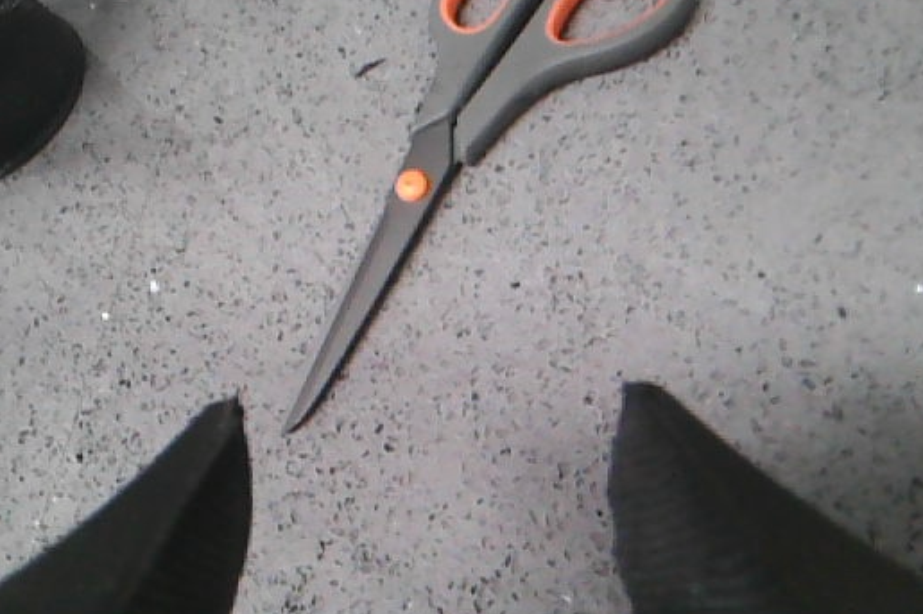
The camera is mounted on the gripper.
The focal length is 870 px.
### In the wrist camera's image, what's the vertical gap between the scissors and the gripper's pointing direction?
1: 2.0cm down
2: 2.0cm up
2

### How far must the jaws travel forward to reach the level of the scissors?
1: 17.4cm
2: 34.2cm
1

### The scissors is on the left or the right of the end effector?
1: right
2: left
1

